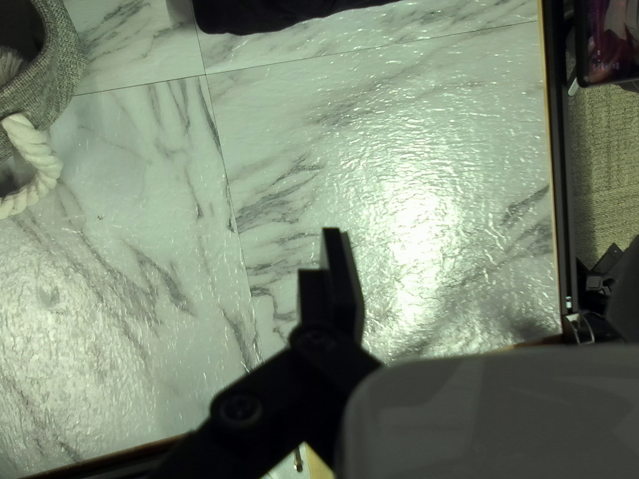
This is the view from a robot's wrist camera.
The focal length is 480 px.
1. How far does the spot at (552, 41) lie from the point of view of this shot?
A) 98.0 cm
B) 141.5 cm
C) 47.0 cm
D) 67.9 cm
C
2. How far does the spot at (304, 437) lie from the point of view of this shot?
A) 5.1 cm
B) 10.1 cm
B
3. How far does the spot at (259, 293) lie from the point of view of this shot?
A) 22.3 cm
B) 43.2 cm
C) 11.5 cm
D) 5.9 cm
B
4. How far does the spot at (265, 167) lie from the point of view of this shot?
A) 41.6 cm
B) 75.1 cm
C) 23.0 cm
A
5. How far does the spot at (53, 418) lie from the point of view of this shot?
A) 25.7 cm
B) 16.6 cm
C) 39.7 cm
C
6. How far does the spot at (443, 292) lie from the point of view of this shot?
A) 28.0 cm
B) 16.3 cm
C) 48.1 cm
C
